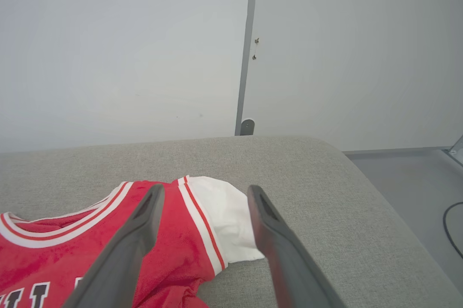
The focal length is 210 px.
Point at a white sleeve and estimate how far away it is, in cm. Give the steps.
Location: (221, 200)
Endpoints: (211, 178), (250, 260)
Apparent size = √((250 − 211)² + (260 − 178)²) = 91 px
Physical size ≈ 10.1 cm
Depth = focal length × physical size ÷ apparent size = 210 × 10.1 ÷ 91 = 23.3 cm
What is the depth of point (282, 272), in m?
0.07
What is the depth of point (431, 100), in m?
0.67
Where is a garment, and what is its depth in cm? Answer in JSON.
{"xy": [11, 262], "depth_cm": 19.7}
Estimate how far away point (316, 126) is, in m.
0.70
